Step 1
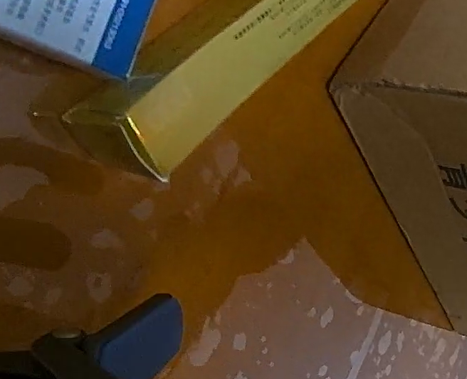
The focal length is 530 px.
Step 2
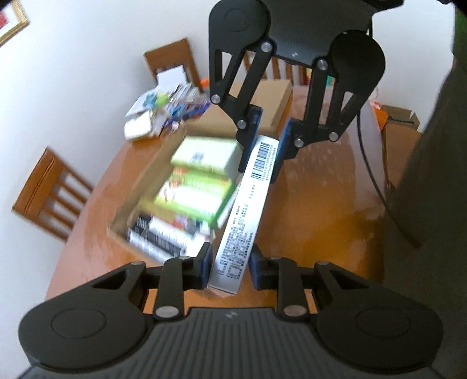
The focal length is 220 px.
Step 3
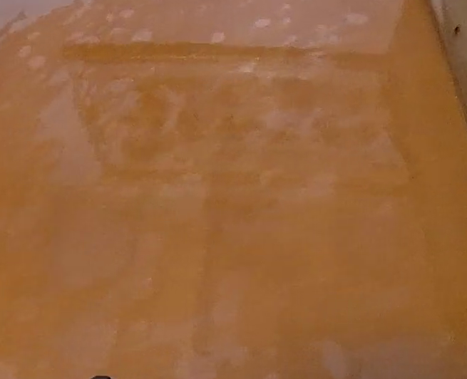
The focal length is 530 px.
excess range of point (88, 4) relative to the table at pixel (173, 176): 3.5 inches.
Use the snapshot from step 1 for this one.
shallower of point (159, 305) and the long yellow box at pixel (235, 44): Point (159, 305).
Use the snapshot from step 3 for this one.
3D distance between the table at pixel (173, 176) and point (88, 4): 6.3 inches.
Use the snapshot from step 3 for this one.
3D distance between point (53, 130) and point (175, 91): 2.5 inches.
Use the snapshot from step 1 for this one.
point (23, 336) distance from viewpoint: 6.3 inches.
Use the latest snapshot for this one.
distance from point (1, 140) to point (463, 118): 9.1 inches.
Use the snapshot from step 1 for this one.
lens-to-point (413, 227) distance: 11.4 inches.
